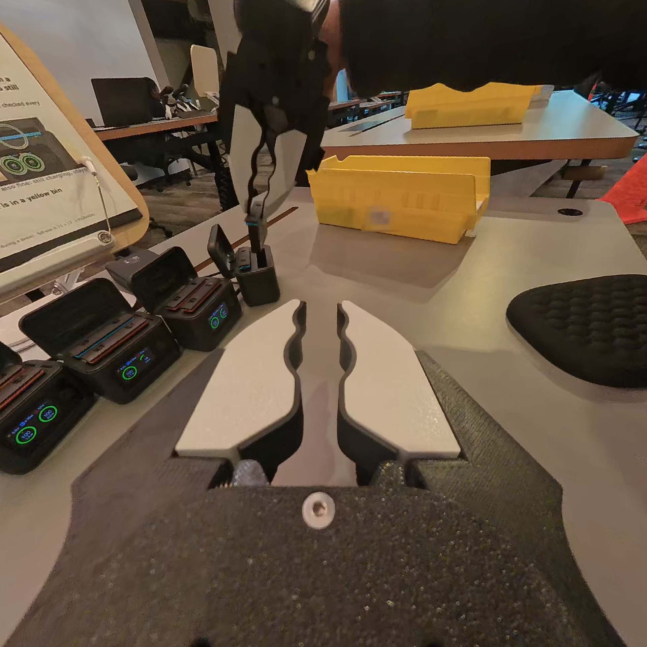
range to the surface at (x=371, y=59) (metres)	0.248
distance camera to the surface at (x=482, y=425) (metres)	0.069
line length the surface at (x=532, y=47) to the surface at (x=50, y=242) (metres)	0.452
